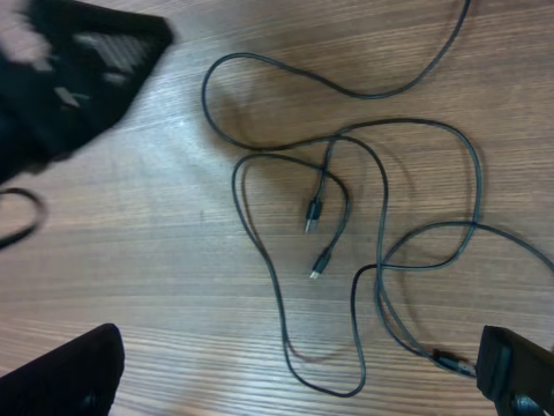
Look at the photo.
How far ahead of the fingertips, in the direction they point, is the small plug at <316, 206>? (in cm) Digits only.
23.8
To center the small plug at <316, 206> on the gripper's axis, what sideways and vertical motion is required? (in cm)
right 0.8 / down 6.9
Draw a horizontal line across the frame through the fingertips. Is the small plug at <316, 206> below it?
no
